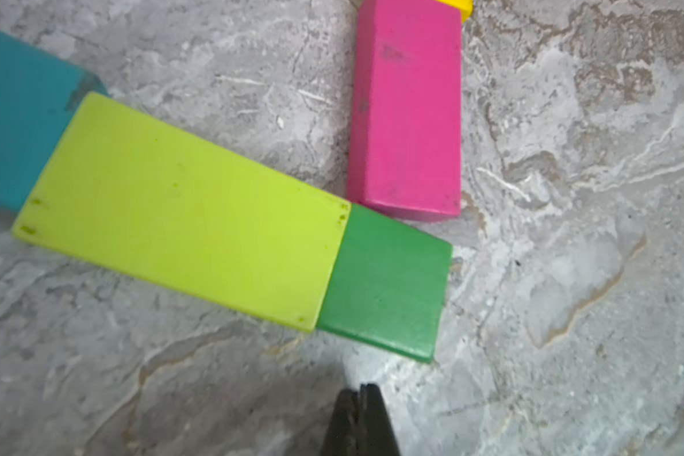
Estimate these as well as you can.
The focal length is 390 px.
Right or left: which way to slide the gripper toward the matte magenta brick? Format: JSON
Answer:
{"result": "right"}
I want to point straight at the matte magenta brick. In my camera view, up or down? Format: JSON
Answer:
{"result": "up"}
What lateral offset separates the small matte green cube from the gripper's fingertips (m)? Format: JSON Use signs: + is right.
Answer:
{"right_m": 0.006}
